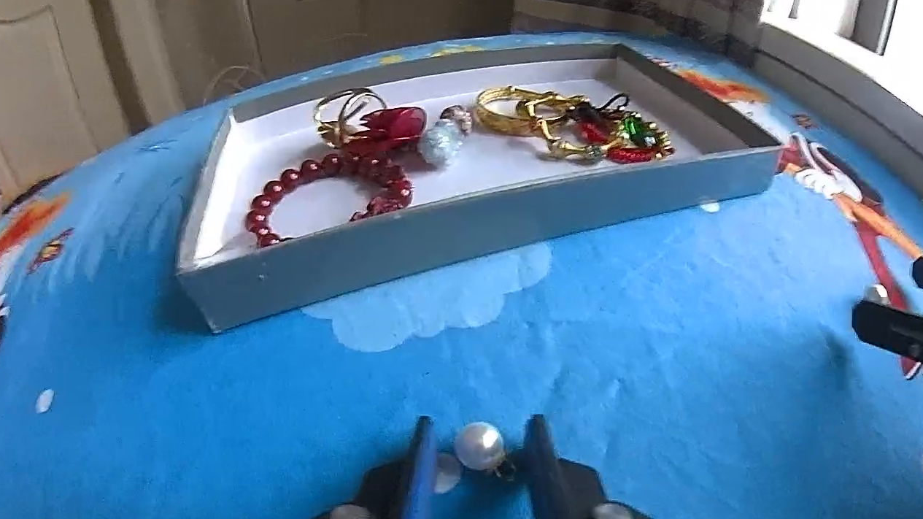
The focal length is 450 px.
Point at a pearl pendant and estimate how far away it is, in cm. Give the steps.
Pixel: (477, 442)
Edge pixels: (454, 446), (503, 446)
Size in pixels = 503 − 454 = 49 px
Real size ≈ 1.4 cm
Distance = focal length × real size / size in pixels = 450 × 1.4 / 49 = 12.9 cm
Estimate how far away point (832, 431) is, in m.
0.125
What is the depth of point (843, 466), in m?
0.116
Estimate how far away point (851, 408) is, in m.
0.131
